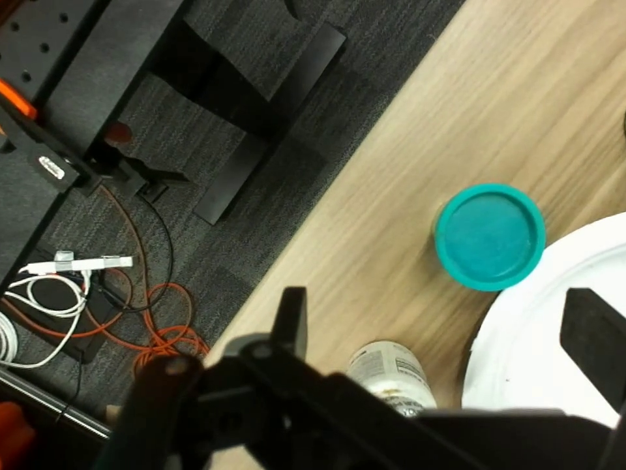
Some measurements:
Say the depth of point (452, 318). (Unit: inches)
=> approximately 10.9 in
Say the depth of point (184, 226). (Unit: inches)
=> approximately 54.7 in
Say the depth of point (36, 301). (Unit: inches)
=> approximately 56.5 in
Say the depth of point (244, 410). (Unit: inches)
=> approximately 4.5 in
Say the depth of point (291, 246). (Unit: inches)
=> approximately 11.0 in
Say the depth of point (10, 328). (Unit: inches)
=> approximately 57.2 in
